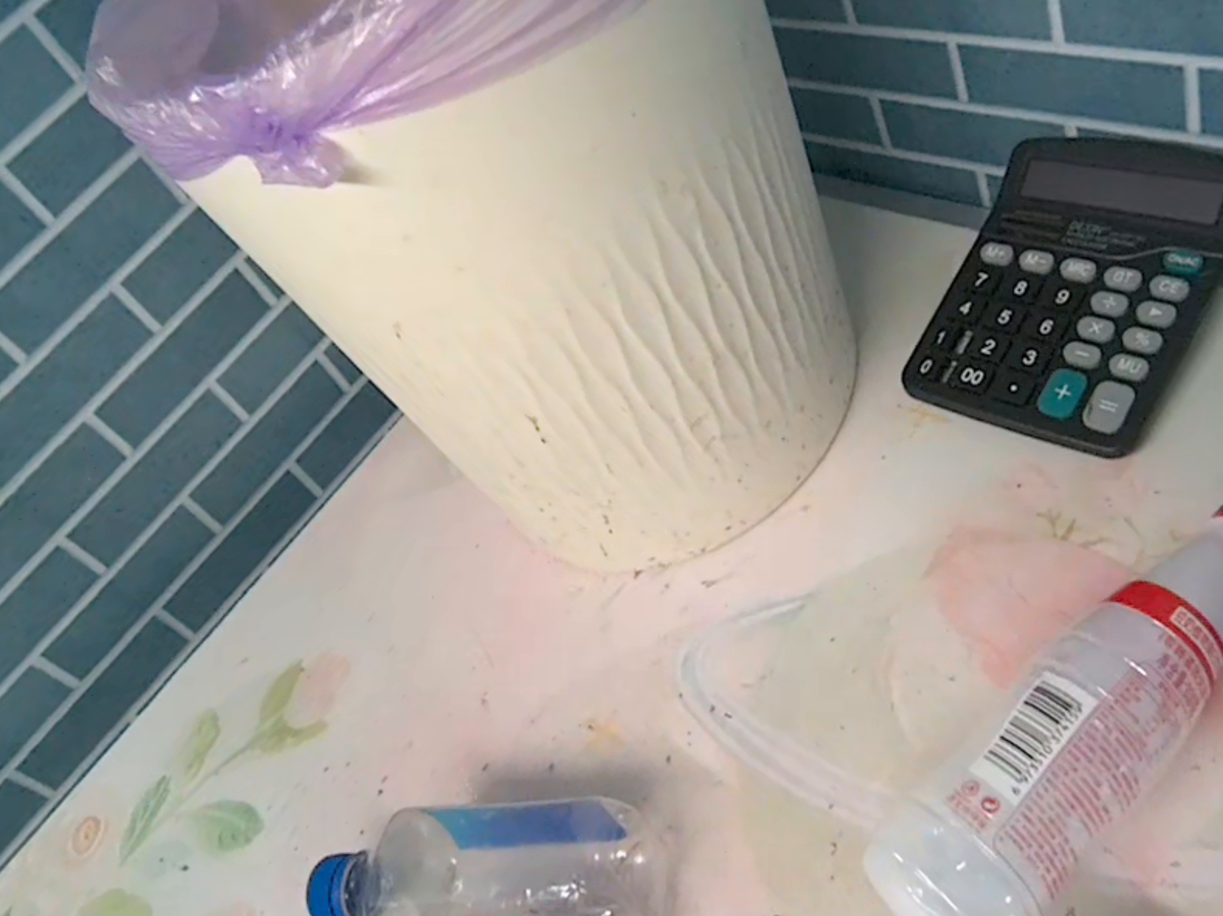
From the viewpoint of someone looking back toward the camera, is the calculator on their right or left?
Left
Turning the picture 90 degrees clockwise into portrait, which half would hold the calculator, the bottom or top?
Bottom
